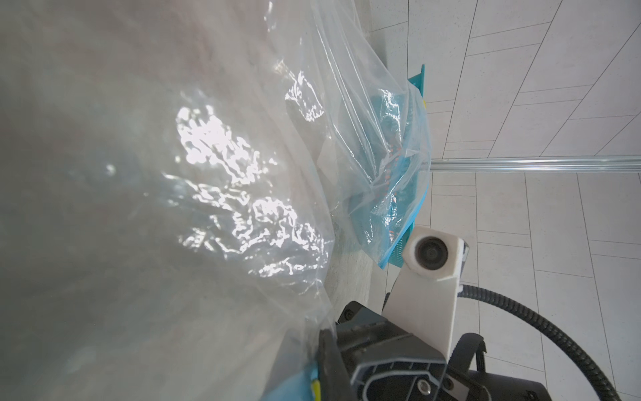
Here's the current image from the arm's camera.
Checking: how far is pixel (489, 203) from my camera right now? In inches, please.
Approx. 27.8in.
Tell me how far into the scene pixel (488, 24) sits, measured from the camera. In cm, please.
Approx. 43.1cm.
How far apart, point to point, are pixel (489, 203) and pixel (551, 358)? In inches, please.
Approx. 15.3in.
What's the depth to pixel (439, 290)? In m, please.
Approx. 0.147m.
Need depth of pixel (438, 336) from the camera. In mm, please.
Approx. 136mm.
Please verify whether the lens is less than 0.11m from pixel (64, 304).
Yes.
